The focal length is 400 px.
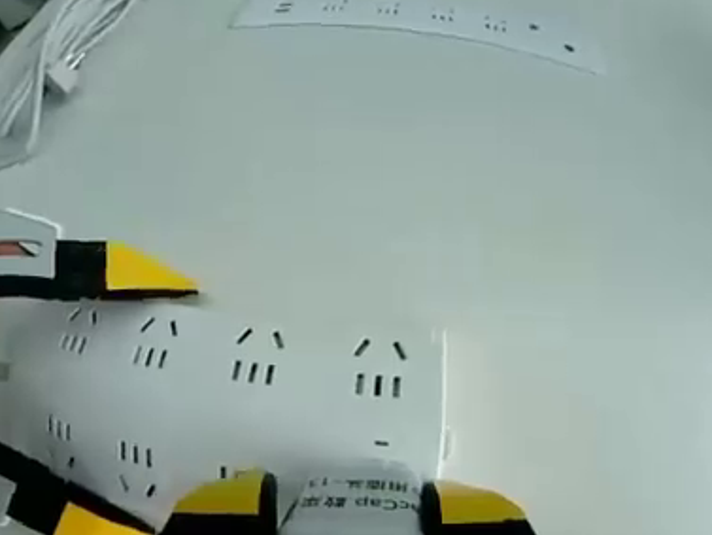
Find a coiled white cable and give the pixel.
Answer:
[67, 38]

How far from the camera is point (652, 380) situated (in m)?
0.15

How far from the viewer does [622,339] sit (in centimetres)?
16.5

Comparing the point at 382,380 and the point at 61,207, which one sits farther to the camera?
the point at 61,207

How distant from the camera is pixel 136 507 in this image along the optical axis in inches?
4.79

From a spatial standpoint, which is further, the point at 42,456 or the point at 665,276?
the point at 665,276

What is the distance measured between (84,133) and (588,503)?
0.39 metres

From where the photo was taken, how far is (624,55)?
0.833ft

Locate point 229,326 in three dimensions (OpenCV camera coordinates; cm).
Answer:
(-5.0, 2.2, 15.0)

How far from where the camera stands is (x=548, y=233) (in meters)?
0.19

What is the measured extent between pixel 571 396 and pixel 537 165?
12.5cm

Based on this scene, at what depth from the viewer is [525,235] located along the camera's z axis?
187 mm

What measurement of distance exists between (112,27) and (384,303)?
0.39m

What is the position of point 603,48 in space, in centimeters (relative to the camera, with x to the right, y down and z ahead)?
(20.9, -19.5, 25.5)

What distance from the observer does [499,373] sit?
0.16 m

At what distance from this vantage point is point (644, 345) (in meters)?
0.16

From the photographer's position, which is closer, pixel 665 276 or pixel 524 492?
pixel 524 492

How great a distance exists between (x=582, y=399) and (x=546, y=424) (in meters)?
0.02
